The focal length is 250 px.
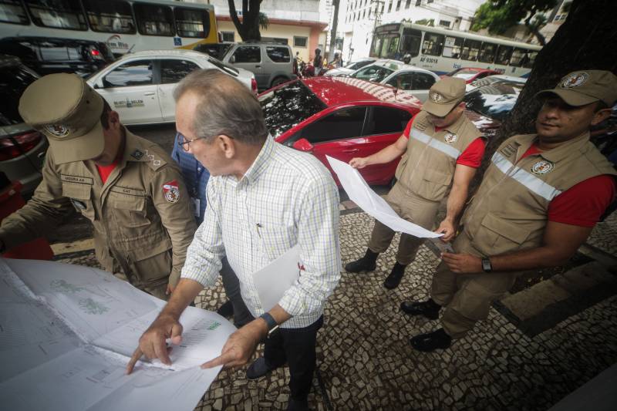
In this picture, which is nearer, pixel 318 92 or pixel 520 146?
pixel 520 146

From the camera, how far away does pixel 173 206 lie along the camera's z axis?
1465 millimetres

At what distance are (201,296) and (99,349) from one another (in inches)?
69.2

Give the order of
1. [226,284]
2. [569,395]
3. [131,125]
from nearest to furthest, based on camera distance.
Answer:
[569,395]
[226,284]
[131,125]

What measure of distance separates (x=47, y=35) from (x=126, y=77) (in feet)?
21.3

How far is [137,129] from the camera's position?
6402 millimetres

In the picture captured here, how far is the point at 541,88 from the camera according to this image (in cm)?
243

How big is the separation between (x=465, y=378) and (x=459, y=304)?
0.66m

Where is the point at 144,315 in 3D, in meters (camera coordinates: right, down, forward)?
(-0.72, 0.49, 1.08)

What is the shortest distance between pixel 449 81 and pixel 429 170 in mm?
707

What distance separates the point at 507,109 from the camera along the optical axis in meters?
5.44

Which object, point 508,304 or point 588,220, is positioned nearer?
point 588,220

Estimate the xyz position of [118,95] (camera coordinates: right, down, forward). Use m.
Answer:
(-4.30, -2.50, 5.57)

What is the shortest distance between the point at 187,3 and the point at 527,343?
48.9 ft

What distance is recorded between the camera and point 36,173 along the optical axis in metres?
3.12

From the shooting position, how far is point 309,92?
3820 mm

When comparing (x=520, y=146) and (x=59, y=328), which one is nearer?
(x=59, y=328)

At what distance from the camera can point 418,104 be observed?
430 centimetres

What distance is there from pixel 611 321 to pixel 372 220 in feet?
8.69

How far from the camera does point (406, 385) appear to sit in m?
1.95

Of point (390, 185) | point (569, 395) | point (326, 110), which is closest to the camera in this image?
point (569, 395)

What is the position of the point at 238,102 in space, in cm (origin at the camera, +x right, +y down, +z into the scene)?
(-26, -39, 93)

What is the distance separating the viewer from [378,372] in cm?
202
